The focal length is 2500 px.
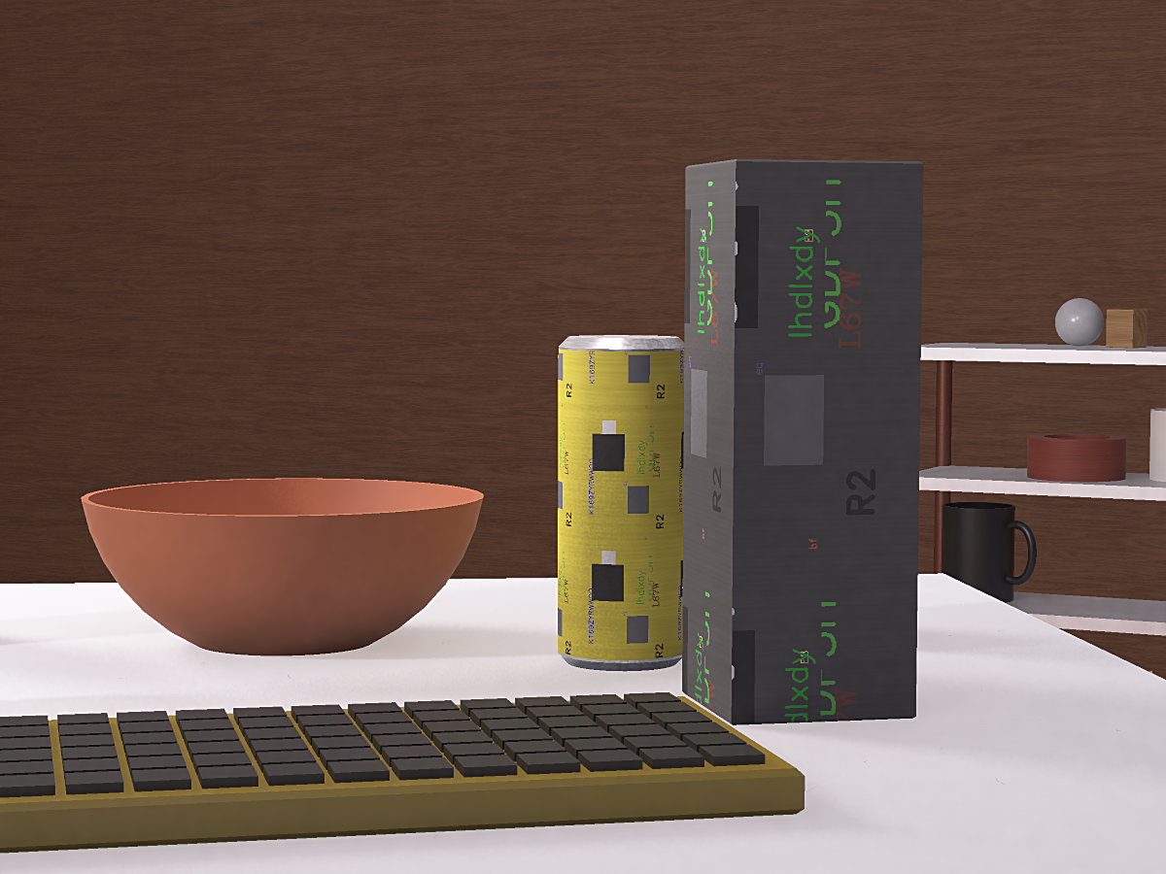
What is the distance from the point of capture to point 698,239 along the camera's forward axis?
0.93 m

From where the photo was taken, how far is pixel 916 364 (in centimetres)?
89.5

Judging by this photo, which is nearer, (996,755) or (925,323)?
(996,755)

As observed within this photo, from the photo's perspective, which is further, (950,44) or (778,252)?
(950,44)

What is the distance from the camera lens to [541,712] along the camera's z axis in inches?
32.30

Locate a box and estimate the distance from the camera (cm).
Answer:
(802, 439), 88.7 cm

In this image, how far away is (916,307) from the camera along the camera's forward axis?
89.3 cm

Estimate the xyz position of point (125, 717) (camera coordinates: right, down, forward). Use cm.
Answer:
(-14.8, 9.1, 80.9)

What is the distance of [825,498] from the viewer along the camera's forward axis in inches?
35.08

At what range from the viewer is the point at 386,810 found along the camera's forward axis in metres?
0.72

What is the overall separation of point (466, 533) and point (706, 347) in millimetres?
184

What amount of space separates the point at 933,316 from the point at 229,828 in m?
3.91

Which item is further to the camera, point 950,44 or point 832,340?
point 950,44

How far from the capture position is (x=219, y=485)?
1147mm

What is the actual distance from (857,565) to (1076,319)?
210.3 centimetres

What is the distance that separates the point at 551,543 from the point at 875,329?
402.3cm

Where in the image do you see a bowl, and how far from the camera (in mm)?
(282, 558), 996 mm

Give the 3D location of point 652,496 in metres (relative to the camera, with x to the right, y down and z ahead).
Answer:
(0.028, 0.024, 1.000)

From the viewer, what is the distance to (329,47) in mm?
5050
